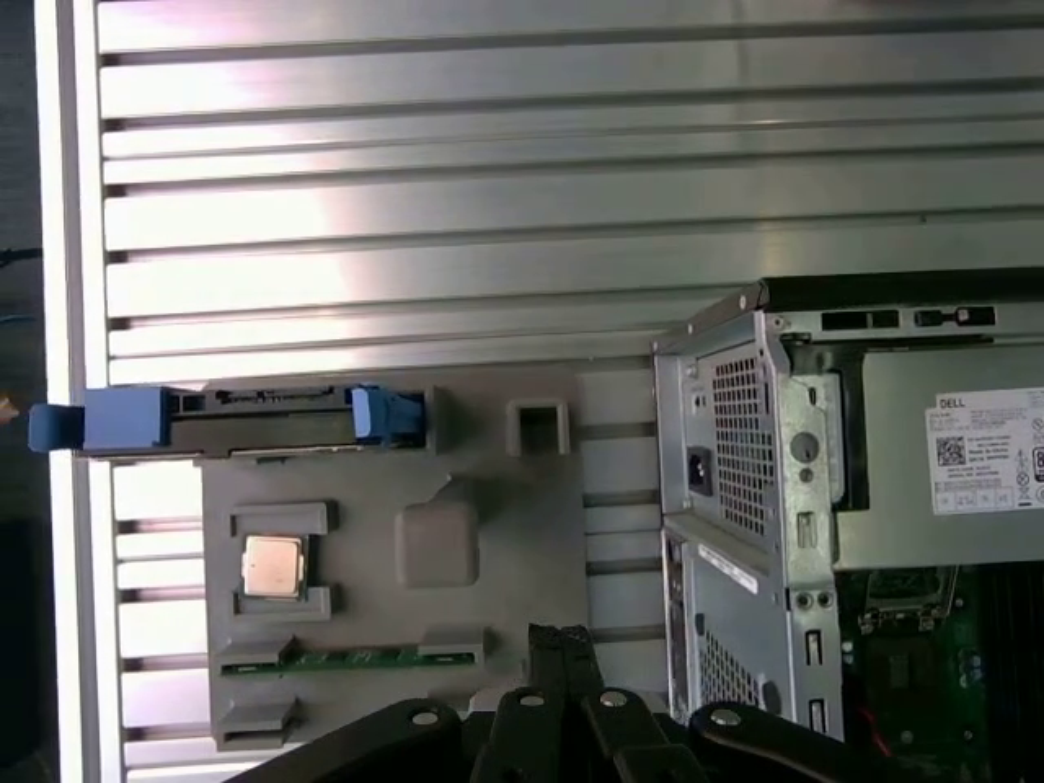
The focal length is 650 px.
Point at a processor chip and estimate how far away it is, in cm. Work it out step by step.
Position in the image: (273, 558)
Opposite edges: (242, 566), (304, 566)
Span in the image = 304 - 242 = 62 px
Physical span ≈ 3.4 cm
Depth = focal length · physical span / span in the image = 650 · 3.4 / 62 = 35.6 cm
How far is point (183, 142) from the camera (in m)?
0.382
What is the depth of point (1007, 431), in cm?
22.5
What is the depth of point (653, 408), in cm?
38.1
